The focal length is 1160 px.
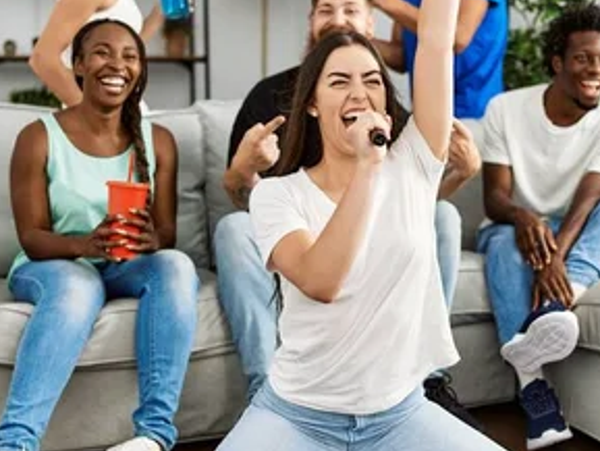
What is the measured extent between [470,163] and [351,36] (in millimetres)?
533

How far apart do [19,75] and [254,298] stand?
347 centimetres

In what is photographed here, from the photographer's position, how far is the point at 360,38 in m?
2.01

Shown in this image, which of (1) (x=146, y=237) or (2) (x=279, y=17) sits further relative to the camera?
(2) (x=279, y=17)

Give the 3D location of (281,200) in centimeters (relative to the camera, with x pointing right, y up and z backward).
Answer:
(-3, 4, -199)

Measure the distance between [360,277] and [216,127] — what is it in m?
1.28

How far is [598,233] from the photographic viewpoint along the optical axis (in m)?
2.81

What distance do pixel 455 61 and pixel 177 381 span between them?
55.1 inches

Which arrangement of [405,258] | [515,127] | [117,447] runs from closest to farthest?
[405,258], [117,447], [515,127]

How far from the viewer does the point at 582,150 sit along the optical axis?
297 cm

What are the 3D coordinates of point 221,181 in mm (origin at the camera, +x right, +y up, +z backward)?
(-209, 116, -3096)

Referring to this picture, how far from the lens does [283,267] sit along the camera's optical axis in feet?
6.33

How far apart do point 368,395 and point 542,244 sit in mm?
921

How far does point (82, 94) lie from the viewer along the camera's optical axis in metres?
2.76

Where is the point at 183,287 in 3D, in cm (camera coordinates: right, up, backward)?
(-26, -14, -257)

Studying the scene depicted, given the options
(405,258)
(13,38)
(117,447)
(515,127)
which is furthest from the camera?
(13,38)

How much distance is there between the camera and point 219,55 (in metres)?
6.04

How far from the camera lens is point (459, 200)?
3.30 meters

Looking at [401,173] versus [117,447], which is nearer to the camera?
[401,173]

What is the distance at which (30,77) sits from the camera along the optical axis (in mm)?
5738

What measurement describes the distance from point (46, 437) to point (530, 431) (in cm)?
110

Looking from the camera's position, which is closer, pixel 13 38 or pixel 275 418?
pixel 275 418

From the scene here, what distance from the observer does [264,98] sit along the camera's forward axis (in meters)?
2.86
